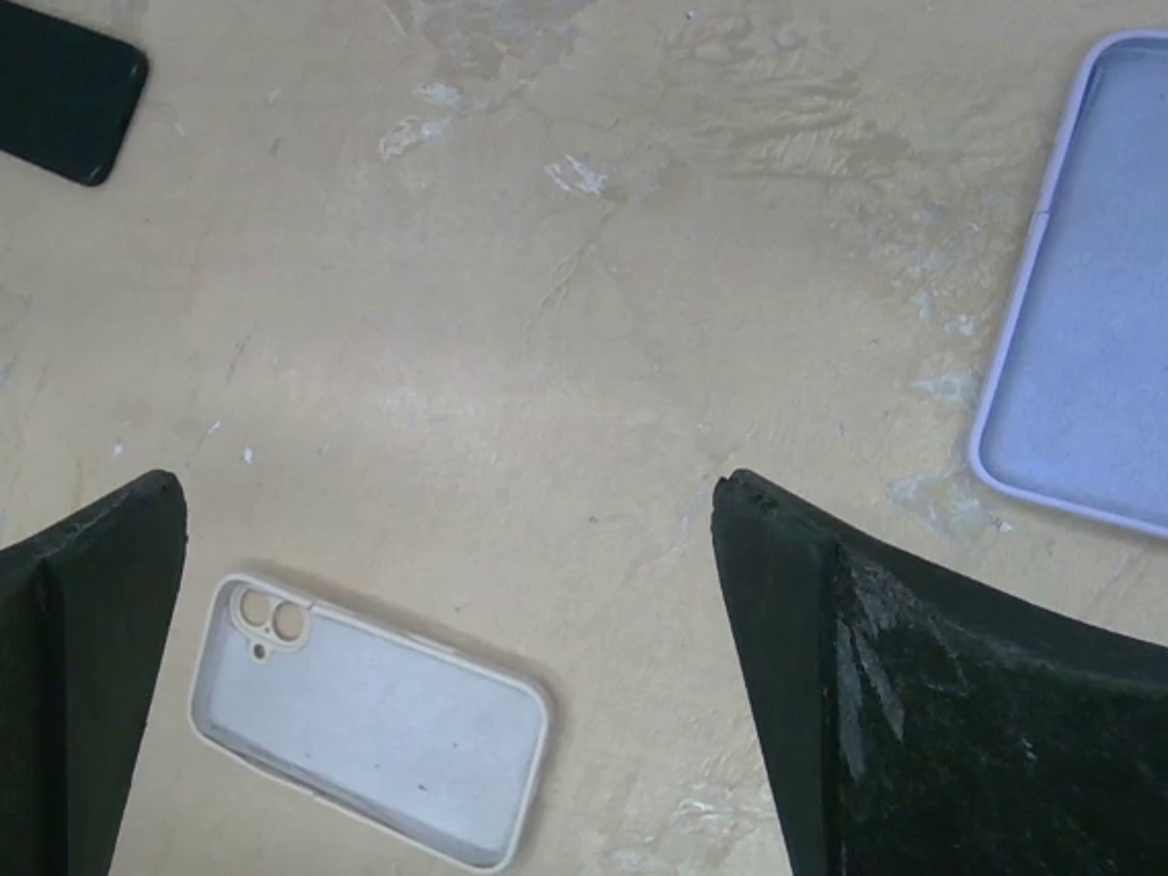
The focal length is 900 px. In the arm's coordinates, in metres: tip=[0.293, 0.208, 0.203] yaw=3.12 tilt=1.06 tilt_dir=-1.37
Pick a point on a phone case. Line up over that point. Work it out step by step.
Phone case: at (1150, 343)
Going straight down, the gripper lands at: (649, 498)
Error right in the picture ~ 0.157 m
Error up in the picture ~ 0.045 m
Picture right, in the arm's axes = (cos(yaw), sin(yaw)) = (cos(3.12), sin(3.12)) = (-1.000, 0.022)
Picture up, in the arm's axes = (-sin(yaw), cos(yaw)) = (-0.022, -1.000)
Move = error right * picture right + error up * picture up = 0.157 * (-1.000, 0.022) + 0.045 * (-0.022, -1.000) = (-0.158, -0.042) m
Goal = tip + move = (0.293, 0.208) + (-0.158, -0.042) = (0.135, 0.166) m
Distance to move = sqrt((-0.158)**2 + (-0.042)**2) = 0.163 m
Lined up already (within 0.02 m)? 0.163 >= 0.02, so no
